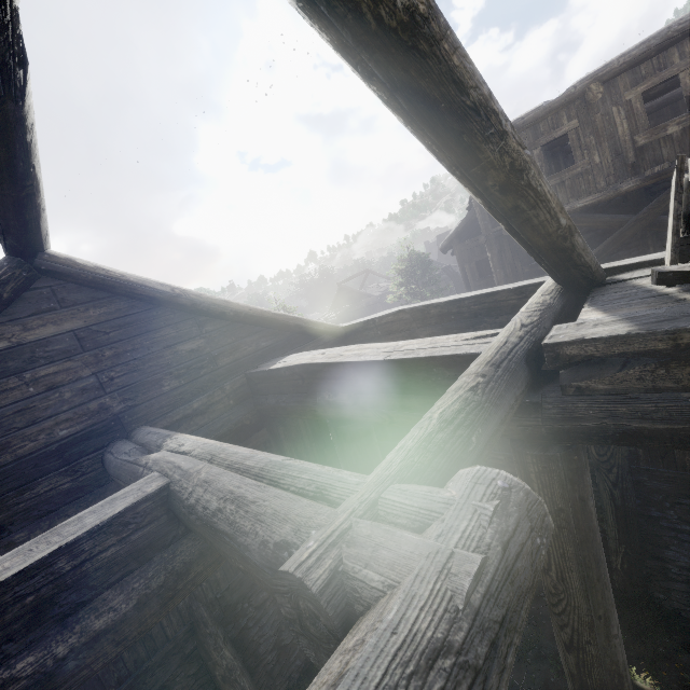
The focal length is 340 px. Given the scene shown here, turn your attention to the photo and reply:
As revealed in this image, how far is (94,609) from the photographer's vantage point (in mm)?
2076

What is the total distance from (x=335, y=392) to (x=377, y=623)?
3291 millimetres

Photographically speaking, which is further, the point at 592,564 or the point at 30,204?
the point at 30,204

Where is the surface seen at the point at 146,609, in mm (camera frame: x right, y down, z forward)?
(-1284, 1708, 2227)

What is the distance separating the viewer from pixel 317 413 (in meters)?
4.52

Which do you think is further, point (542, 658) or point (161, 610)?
point (542, 658)

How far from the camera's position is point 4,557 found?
205cm

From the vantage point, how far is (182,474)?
2.38m

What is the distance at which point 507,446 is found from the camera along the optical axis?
236 inches

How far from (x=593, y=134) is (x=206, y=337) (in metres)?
11.6

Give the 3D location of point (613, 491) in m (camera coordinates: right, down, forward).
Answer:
(3.96, 2.15, 5.08)

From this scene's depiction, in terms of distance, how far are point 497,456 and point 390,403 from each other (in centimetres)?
363

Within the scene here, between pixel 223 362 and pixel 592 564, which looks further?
pixel 223 362

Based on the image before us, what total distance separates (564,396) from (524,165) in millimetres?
1634

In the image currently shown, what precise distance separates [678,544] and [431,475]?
5931mm

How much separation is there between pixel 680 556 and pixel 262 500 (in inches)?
258

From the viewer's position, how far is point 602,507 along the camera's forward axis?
538 centimetres

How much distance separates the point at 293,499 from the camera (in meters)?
1.61

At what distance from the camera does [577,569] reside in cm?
298

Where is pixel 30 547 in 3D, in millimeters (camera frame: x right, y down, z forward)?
(-1904, 1225, 2090)

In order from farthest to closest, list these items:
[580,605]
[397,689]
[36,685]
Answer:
[580,605], [36,685], [397,689]

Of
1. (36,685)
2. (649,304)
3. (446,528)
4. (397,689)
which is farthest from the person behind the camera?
(649,304)

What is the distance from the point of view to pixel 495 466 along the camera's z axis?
6.23m
